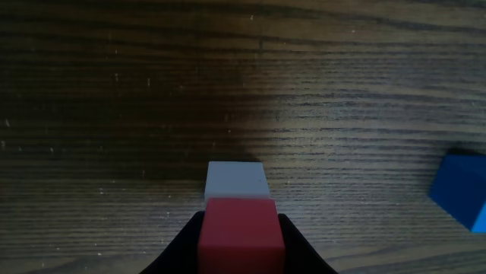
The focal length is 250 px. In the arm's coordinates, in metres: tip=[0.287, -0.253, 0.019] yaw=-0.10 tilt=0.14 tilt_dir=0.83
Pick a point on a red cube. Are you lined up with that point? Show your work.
Red cube: pixel (241, 229)
Spot straight below the gripper: (235, 188)
Error right in the image ≈ 0.000 m
Error up in the image ≈ 0.012 m (as if seen from straight overhead; perspective puts the point's pixel below the landing spot)
Image right, in the arm's axes = (cos(yaw), sin(yaw)) = (cos(-0.10), sin(-0.10)) = (0.995, -0.100)
Image up, in the arm's axes = (-sin(yaw), cos(yaw)) = (0.100, 0.995)
Move = error right × image right + error up × image up = 0.000 × (0.995, -0.100) + 0.012 × (0.100, 0.995) = (0.001, 0.012) m
Goal = tip + move = (0.287, -0.253) + (0.001, 0.012) = (0.288, -0.241) m
Length of the move = √(0.001² + 0.012²) = 0.012 m
Lined up (within 0.02 m)? 0.012 < 0.02, so yes
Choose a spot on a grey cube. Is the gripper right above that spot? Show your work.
Grey cube: pixel (236, 180)
Spot straight below the gripper: (235, 188)
Error right in the image ≈ -0.001 m
Error up in the image ≈ 0.014 m
Image right, in the arm's axes = (cos(yaw), sin(yaw)) = (cos(-0.10), sin(-0.10)) = (0.995, -0.100)
Image up, in the arm's axes = (-sin(yaw), cos(yaw)) = (0.100, 0.995)
Move = error right × image right + error up × image up = -0.001 × (0.995, -0.100) + 0.014 × (0.100, 0.995) = (0.000, 0.014) m
Goal = tip + move = (0.287, -0.253) + (0.000, 0.014) = (0.287, -0.239) m
Length of the move = √(0.000² + 0.014²) = 0.014 m
Lined up (within 0.02 m)? 0.014 < 0.02, so yes
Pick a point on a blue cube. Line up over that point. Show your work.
Blue cube: pixel (461, 191)
Spot straight below the gripper: (235, 188)
Error right in the image ≈ 0.104 m
Error up in the image ≈ 0.006 m
Image right, in the arm's axes = (cos(yaw), sin(yaw)) = (cos(-0.10), sin(-0.10)) = (0.995, -0.100)
Image up, in the arm's axes = (-sin(yaw), cos(yaw)) = (0.100, 0.995)
Move = error right × image right + error up × image up = 0.104 × (0.995, -0.100) + 0.006 × (0.100, 0.995) = (0.104, -0.004) m
Goal = tip + move = (0.287, -0.253) + (0.104, -0.004) = (0.391, -0.257) m
Length of the move = √(0.104² + (-0.004)²) = 0.104 m
Lined up before moving (within 0.02 m)? 0.104 ≥ 0.02, so no
